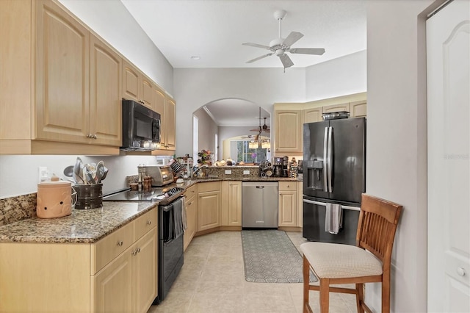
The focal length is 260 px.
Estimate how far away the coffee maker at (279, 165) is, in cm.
485.9
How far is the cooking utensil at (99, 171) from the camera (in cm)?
201.4
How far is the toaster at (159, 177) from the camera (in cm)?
341.0
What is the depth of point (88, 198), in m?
1.91
